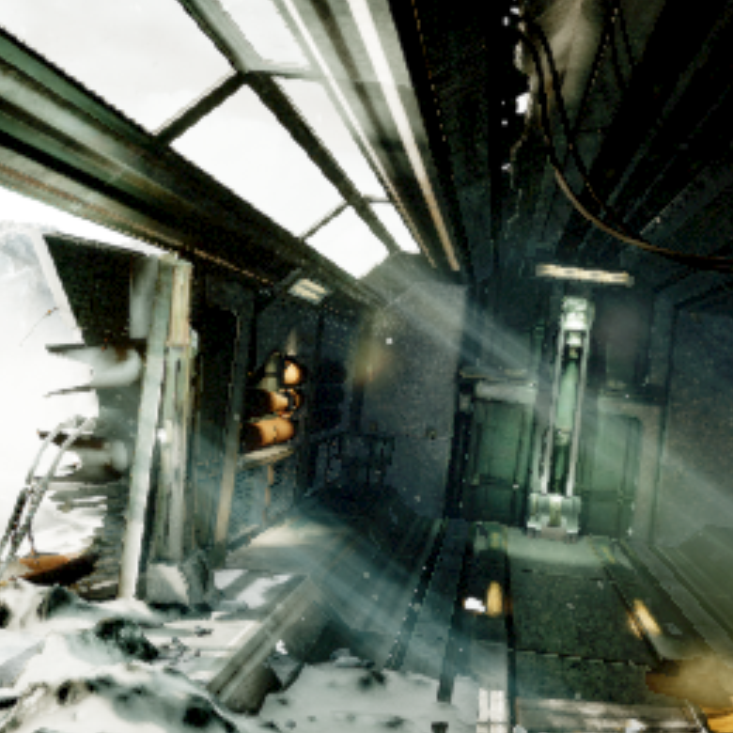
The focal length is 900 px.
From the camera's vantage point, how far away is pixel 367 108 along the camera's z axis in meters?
5.56

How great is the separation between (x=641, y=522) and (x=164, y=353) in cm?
1054

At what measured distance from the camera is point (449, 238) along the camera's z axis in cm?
1038

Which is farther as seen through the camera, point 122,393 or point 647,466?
point 647,466

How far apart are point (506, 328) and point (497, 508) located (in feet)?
10.3

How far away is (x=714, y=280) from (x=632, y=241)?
8.16 m

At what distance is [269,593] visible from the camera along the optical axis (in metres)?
7.93

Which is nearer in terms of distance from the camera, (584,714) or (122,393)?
(584,714)

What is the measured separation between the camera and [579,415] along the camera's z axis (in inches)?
581

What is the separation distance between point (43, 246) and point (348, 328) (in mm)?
8100

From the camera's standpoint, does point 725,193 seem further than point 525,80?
Yes

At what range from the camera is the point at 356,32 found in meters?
4.30

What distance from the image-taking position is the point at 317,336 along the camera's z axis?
12227 millimetres

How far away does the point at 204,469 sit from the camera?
812cm

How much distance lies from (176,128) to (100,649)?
126 inches

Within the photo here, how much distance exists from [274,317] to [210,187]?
3.58 meters

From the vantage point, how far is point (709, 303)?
13344 mm

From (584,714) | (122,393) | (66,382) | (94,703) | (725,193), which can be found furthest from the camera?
(66,382)

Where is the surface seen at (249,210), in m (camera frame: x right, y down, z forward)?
(-0.87, -1.21, 7.09)

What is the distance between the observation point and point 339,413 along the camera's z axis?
15278mm

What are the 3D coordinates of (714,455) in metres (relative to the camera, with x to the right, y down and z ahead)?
(6.01, 1.52, 14.91)

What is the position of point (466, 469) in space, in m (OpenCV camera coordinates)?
(1.79, 1.77, 15.56)

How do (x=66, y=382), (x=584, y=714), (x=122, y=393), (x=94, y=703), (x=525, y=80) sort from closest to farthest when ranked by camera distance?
(x=94, y=703) → (x=525, y=80) → (x=584, y=714) → (x=122, y=393) → (x=66, y=382)
